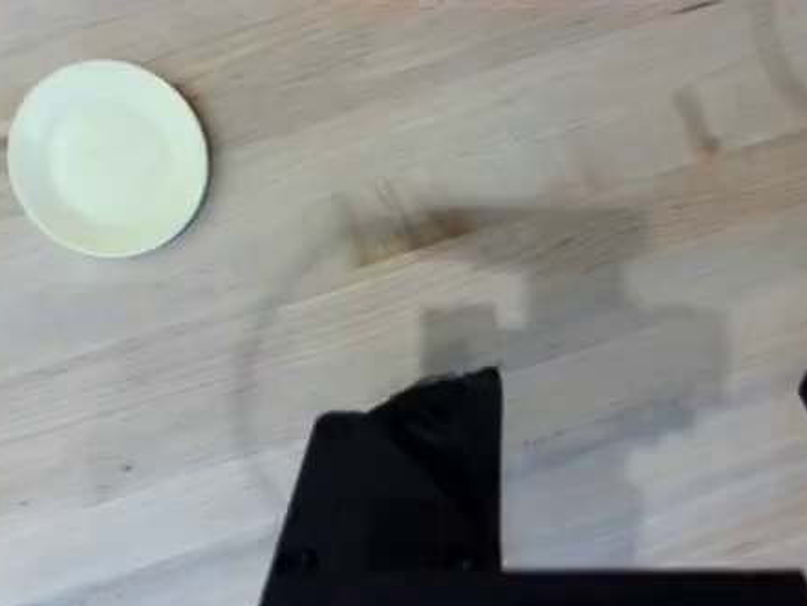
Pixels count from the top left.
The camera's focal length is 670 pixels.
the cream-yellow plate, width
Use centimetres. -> 12.0 cm.
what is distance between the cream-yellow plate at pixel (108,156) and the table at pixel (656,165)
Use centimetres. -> 33.3 cm.
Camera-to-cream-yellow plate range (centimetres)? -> 40.0 cm.
